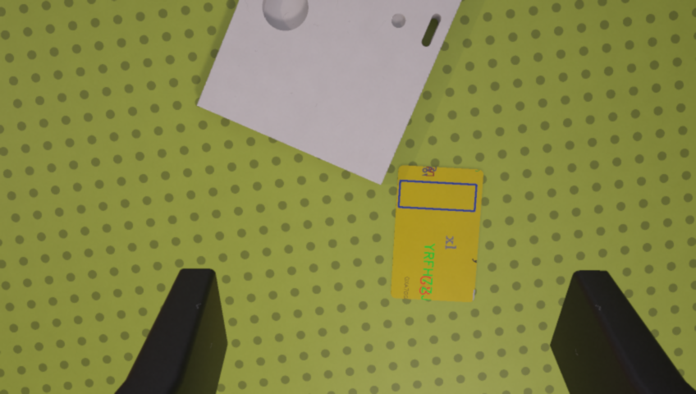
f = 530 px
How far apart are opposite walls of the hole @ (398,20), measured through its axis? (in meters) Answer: 0.009
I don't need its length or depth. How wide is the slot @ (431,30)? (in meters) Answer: 0.006
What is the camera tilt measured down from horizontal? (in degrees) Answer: 85
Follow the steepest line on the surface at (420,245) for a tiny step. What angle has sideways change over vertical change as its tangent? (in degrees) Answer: 90
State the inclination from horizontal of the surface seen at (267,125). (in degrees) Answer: 0
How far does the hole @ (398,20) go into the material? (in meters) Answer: 0.004
